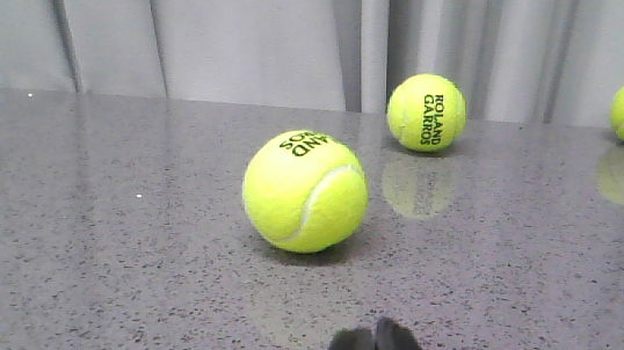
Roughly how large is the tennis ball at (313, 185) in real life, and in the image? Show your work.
Physical size ~ 6.6 cm
Edge pixels: (250, 217), (360, 162)
Size in the image = sqrt((360 - 250)**2 + (217 - 162)**2) = 123 px
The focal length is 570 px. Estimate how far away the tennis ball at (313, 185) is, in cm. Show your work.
Depth = focal length * physical size / size in the image = 570 * 6.6 / 123 = 30.6 cm
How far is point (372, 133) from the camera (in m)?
0.566
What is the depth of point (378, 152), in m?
0.511
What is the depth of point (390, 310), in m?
0.279
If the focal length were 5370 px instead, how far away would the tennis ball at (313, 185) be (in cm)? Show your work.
Depth = focal length * physical size / size in the image = 5370 * 6.6 / 123 = 288.1 cm
